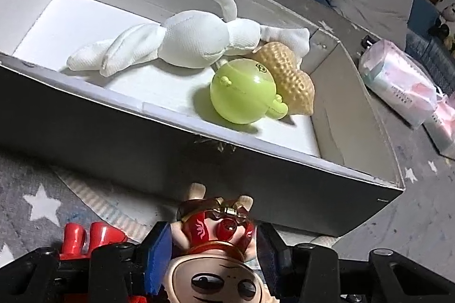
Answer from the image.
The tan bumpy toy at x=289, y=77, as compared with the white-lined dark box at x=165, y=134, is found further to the right in the image.
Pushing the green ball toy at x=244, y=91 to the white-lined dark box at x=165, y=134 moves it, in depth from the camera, closer
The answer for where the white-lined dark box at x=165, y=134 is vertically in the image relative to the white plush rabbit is down.
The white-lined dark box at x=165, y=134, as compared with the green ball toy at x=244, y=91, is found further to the left in the image.
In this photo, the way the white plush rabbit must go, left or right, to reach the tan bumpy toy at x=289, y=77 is right.
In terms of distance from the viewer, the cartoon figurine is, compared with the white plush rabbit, closer.
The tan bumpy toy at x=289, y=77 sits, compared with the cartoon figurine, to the right in the photo.
